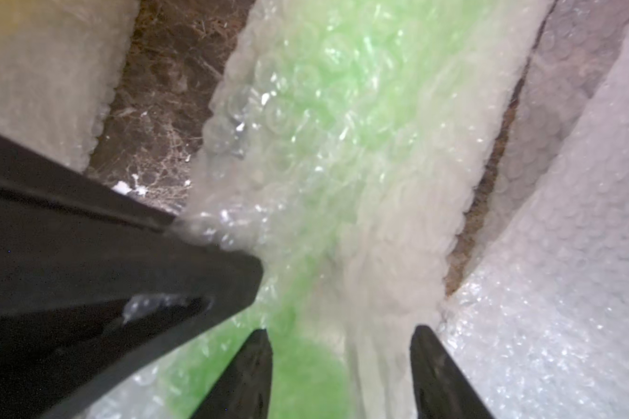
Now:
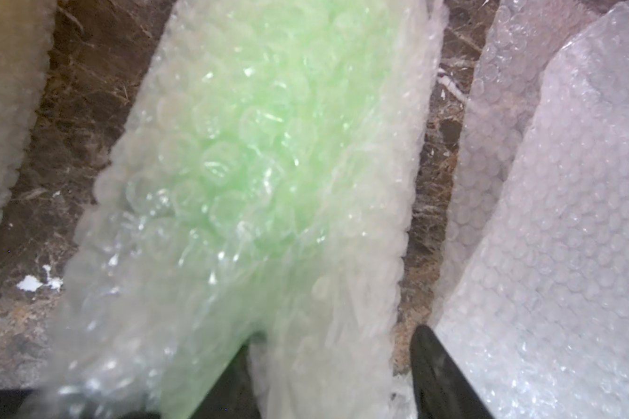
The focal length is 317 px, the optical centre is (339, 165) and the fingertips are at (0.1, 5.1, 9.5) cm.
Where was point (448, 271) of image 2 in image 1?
[492, 222]
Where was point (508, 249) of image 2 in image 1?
[559, 206]
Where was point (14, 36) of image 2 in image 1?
out of view
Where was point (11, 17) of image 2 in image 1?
out of view
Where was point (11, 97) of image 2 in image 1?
[114, 21]
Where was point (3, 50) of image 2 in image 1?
out of view
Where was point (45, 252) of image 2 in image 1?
[134, 163]
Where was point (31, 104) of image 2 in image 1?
[128, 29]
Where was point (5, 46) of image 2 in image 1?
out of view
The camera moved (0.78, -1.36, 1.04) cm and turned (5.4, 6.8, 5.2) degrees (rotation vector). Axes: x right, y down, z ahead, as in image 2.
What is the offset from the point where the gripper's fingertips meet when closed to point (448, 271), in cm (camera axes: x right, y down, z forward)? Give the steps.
Match in image 1: (492, 222)
Lens distortion: small, but non-square pixels can throw off triangulation
Estimated depth ≈ 16.9 cm
Right of the camera ≈ 5.8 cm
Down from the camera ≈ 5.3 cm
Offset = (right, down, depth) − fingertips = (5.8, 5.3, 16.9) − (0.1, 5.1, 9.5) = (5.7, 0.2, 7.4) cm
Between the fingers? no
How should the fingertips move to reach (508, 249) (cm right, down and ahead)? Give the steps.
Match in image 1: (559, 206)
Lens distortion: small, but non-square pixels can throw off triangulation
Estimated depth ≈ 16.8 cm
Right of the camera ≈ 8.9 cm
Down from the camera ≈ 4.2 cm
Offset = (right, down, depth) − fingertips = (8.9, 4.2, 16.8) − (0.1, 5.1, 9.5) = (8.8, -0.9, 7.3) cm
Between the fingers? no
